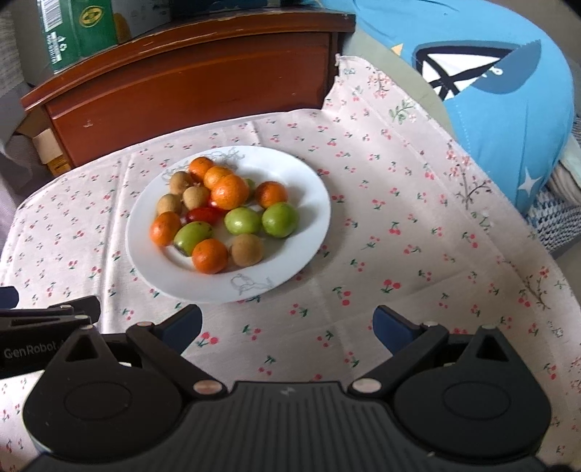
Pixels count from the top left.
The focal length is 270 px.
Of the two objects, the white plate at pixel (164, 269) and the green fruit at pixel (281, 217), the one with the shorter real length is the green fruit.
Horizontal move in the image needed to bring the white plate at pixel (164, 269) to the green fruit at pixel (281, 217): right.
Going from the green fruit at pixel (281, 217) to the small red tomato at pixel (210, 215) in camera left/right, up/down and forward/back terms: 0.07 m left, 0.00 m up and 0.02 m forward.
